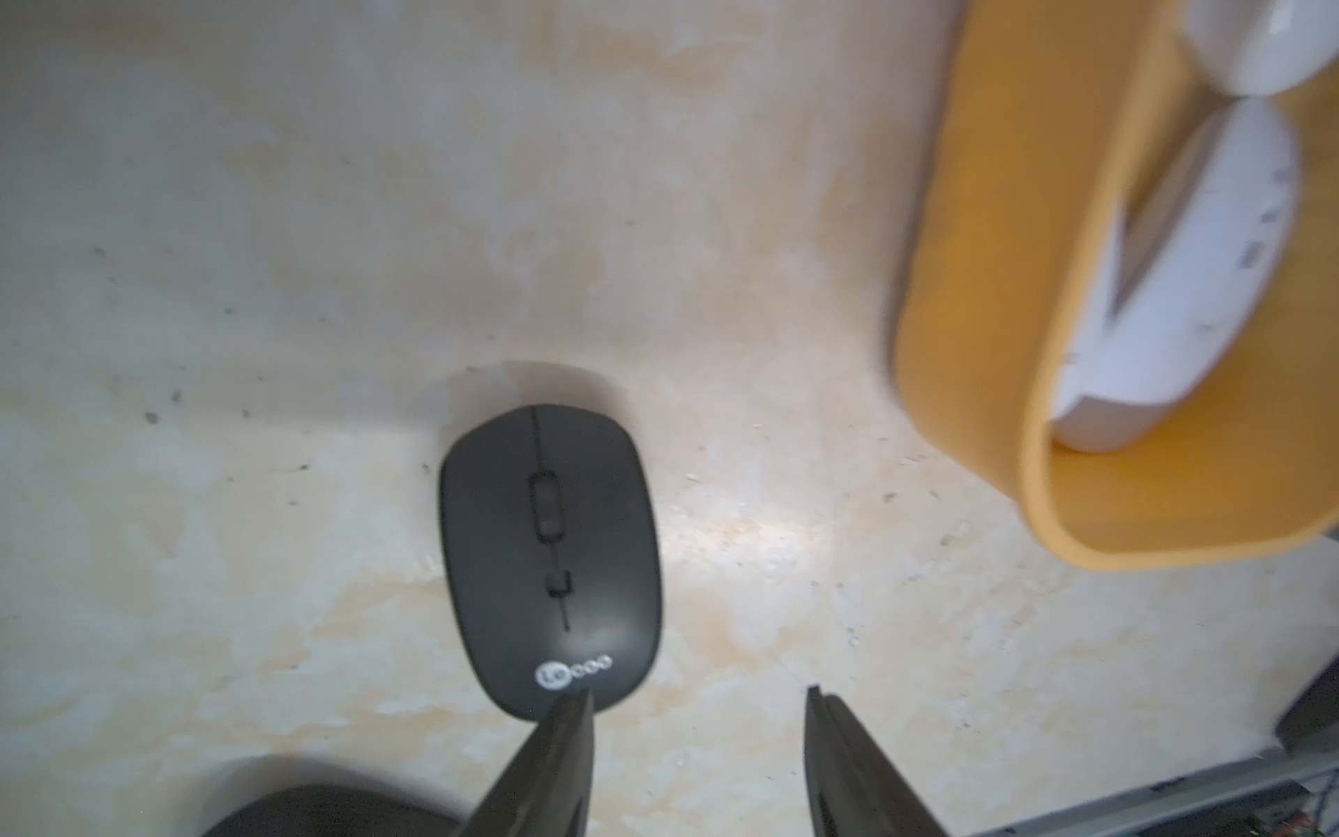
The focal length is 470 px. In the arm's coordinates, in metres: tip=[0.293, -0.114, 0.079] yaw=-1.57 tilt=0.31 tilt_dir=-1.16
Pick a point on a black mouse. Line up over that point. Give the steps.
Black mouse: pixel (551, 550)
Spot straight below the gripper: (641, 575)
Offset right in the picture ≈ -0.024 m
Offset up in the picture ≈ 0.011 m
Picture right, in the arm's axes = (cos(yaw), sin(yaw)) = (cos(-1.57), sin(-1.57)) = (0.001, -1.000)
Picture up, in the arm's axes = (-sin(yaw), cos(yaw)) = (1.000, 0.001)
Move = offset right * picture right + offset up * picture up = -0.024 * (0.001, -1.000) + 0.011 * (1.000, 0.001) = (0.011, 0.024) m
Target = tip + move = (0.293, -0.114) + (0.011, 0.024) = (0.304, -0.090) m
Length of the move = sqrt(0.011^2 + 0.024^2) = 0.026 m
Lined up to begin with (within 0.02 m)? 0.026 >= 0.02, so no
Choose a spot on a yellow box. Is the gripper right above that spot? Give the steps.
Yellow box: pixel (1081, 97)
Spot straight below the gripper: (641, 575)
Offset right in the picture ≈ 0.081 m
Offset up in the picture ≈ 0.106 m
Picture right, in the arm's axes = (cos(yaw), sin(yaw)) = (cos(-1.57), sin(-1.57)) = (0.001, -1.000)
Picture up, in the arm's axes = (-sin(yaw), cos(yaw)) = (1.000, 0.001)
Move = offset right * picture right + offset up * picture up = 0.081 * (0.001, -1.000) + 0.106 * (1.000, 0.001) = (0.106, -0.081) m
Target = tip + move = (0.293, -0.114) + (0.106, -0.081) = (0.399, -0.195) m
Length of the move = sqrt(0.106^2 + (-0.081)^2) = 0.133 m
Lined up (within 0.02 m)? 0.133 >= 0.02, so no
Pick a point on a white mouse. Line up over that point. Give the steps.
White mouse: pixel (1211, 228)
Spot straight below the gripper: (641, 575)
Offset right in the picture ≈ 0.175 m
Offset up in the picture ≈ 0.088 m
Picture right, in the arm's axes = (cos(yaw), sin(yaw)) = (cos(-1.57), sin(-1.57)) = (0.001, -1.000)
Picture up, in the arm's axes = (-sin(yaw), cos(yaw)) = (1.000, 0.001)
Move = offset right * picture right + offset up * picture up = 0.175 * (0.001, -1.000) + 0.088 * (1.000, 0.001) = (0.088, -0.175) m
Target = tip + move = (0.293, -0.114) + (0.088, -0.175) = (0.381, -0.289) m
Length of the move = sqrt(0.088^2 + (-0.175)^2) = 0.196 m
Lined up to begin with (within 0.02 m)? 0.196 >= 0.02, so no
